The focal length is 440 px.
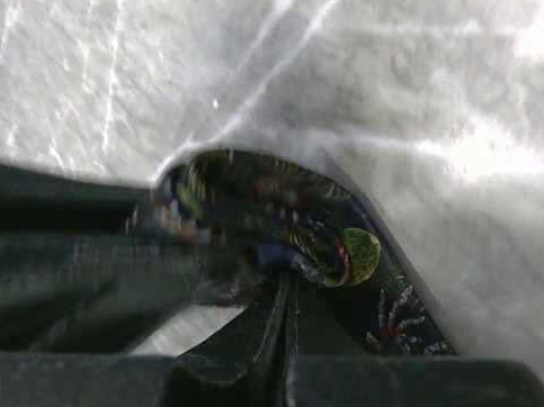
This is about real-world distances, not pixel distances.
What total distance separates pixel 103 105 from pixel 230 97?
92mm

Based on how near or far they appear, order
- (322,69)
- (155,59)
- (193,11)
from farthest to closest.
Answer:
1. (155,59)
2. (193,11)
3. (322,69)

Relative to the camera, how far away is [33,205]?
106mm

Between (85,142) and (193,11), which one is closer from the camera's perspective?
(193,11)

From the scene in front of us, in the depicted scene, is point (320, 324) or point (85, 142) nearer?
point (320, 324)

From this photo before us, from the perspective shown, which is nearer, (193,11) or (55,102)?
(193,11)

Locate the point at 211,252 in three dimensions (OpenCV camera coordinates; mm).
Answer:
(-16, 13, 117)

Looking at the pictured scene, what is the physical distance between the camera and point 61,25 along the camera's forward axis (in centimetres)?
23.0

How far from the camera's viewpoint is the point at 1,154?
1.136 feet

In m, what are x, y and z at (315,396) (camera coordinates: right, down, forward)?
(0.003, 0.014, 0.031)

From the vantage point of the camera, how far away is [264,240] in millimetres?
125

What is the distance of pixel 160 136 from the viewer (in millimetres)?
196

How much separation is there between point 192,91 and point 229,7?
0.036m

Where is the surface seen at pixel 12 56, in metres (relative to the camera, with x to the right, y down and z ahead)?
(-0.155, -0.088, 0.281)

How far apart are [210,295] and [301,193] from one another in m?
0.039

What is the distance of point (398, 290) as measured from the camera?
12.6 centimetres

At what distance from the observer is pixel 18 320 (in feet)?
0.338

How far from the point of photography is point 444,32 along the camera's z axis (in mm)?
104

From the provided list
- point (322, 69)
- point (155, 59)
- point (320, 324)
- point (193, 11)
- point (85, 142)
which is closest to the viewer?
point (320, 324)

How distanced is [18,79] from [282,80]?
0.709 ft

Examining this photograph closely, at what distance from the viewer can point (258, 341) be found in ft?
0.280

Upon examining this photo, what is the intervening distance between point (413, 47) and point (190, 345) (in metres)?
0.180

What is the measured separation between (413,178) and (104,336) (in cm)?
9.4
